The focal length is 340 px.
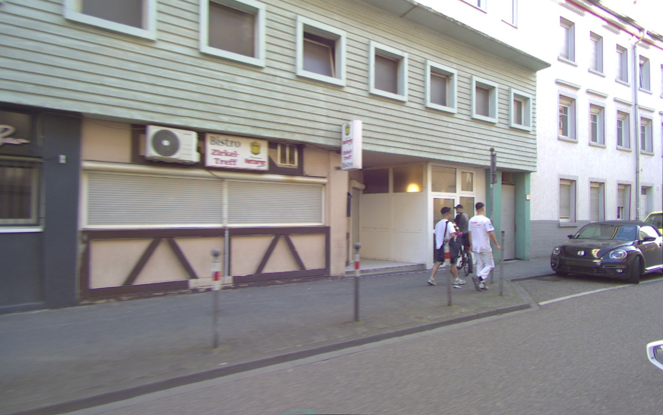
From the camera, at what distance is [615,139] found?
15.9m

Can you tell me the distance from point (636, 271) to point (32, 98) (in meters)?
12.8

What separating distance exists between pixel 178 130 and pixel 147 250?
6.73 ft

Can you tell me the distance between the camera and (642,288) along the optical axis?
7338mm

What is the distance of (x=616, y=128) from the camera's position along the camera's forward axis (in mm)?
15796

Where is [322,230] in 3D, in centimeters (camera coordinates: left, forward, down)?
(26, 776, 46)

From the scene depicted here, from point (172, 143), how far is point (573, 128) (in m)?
14.7

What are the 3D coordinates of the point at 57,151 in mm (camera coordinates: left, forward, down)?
(4241, 5209, -858)

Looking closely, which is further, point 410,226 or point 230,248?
point 410,226

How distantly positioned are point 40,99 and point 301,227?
4743 mm

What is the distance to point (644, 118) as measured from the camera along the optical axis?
1656 centimetres

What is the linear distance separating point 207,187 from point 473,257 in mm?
5515

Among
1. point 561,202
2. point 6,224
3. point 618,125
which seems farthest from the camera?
point 618,125

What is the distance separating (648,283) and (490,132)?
5.35m

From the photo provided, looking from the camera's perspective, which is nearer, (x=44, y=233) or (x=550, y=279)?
(x=44, y=233)

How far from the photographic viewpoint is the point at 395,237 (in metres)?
10.3

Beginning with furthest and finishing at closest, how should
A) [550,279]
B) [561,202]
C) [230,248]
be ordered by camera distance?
[561,202], [550,279], [230,248]

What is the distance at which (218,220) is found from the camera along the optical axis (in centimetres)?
663

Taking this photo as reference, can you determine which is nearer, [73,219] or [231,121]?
[73,219]

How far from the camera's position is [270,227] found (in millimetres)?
7136

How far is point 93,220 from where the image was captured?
5.57 m

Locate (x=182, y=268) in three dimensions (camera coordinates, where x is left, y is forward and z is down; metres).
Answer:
(2.74, 6.15, 1.02)

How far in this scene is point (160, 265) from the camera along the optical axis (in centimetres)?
607
